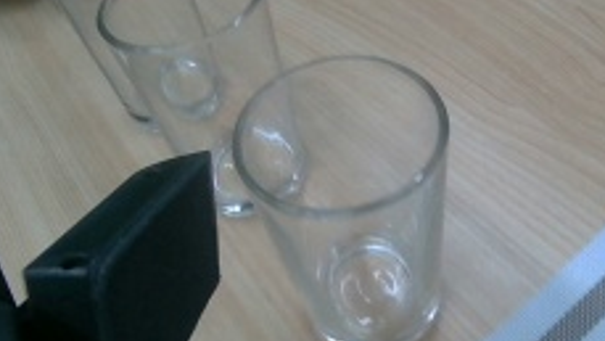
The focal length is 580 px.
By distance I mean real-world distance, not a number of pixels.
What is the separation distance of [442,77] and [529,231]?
4.45 inches

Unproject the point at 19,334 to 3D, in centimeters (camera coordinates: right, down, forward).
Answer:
(-3.0, 1.7, 6.5)

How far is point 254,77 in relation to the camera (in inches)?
8.95

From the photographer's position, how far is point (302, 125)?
19.5cm

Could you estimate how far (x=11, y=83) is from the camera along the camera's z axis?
0.39 meters

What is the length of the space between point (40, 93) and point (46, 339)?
0.34 m

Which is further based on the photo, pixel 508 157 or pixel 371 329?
pixel 508 157

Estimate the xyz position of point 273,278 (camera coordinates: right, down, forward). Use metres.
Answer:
(-0.012, 0.049, 0.265)

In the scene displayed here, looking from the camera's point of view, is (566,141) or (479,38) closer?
(566,141)

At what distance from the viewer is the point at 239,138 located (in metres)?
0.17

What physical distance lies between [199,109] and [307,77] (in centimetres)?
6.0

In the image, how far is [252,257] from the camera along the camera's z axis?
274 millimetres

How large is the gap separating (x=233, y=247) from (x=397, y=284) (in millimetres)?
114

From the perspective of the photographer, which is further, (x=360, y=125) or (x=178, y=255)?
(x=360, y=125)

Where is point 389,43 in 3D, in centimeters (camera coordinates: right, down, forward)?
(5.5, -8.0, 35.5)

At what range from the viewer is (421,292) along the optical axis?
199mm

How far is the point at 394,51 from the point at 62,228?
209 millimetres

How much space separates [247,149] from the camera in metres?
0.17

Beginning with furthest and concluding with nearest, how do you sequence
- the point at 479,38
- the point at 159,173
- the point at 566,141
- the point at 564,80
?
the point at 479,38 → the point at 564,80 → the point at 566,141 → the point at 159,173

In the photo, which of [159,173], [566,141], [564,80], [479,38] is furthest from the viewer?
[479,38]

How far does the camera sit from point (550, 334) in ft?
0.73

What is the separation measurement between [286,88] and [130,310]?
0.12 m

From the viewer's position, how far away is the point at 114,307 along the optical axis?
7.1cm
